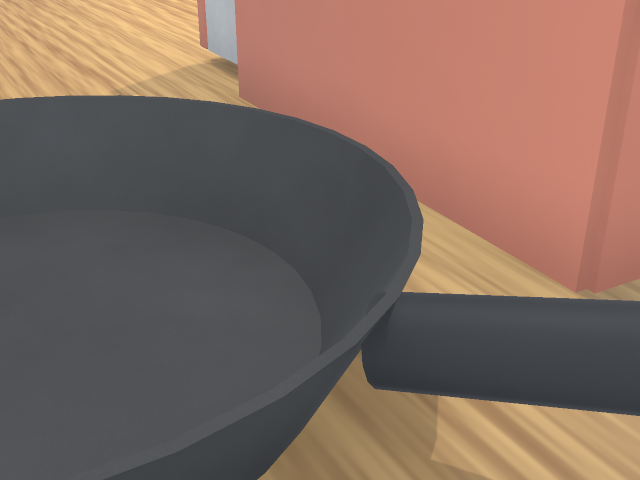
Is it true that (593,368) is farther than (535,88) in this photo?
No

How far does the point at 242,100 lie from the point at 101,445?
0.329 meters

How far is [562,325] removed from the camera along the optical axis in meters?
0.140

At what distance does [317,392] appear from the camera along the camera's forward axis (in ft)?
0.488

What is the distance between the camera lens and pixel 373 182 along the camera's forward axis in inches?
9.21

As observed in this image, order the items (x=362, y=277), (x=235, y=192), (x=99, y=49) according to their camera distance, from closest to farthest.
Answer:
(x=362, y=277) < (x=235, y=192) < (x=99, y=49)

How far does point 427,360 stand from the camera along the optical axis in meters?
0.150

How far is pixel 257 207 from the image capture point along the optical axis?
28.1 cm

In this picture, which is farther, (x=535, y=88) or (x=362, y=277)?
(x=535, y=88)

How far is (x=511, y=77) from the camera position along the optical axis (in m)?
0.256

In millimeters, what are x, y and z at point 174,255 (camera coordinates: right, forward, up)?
(-53, 267, -6)

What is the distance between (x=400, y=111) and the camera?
0.321 metres

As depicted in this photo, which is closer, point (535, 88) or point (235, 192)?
point (535, 88)

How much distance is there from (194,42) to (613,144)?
1.600 ft

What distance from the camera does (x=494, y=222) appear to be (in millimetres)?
281

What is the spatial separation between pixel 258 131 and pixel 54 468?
0.155 meters

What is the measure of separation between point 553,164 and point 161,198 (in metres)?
0.153

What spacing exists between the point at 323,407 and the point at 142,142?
6.17 inches

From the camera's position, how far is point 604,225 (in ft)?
0.788

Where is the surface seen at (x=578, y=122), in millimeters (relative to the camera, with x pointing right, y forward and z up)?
(82, 234, 37)

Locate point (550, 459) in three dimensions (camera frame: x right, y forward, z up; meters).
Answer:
(0.055, 0.178, -0.053)

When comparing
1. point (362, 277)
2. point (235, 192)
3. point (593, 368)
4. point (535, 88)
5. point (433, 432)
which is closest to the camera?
point (593, 368)
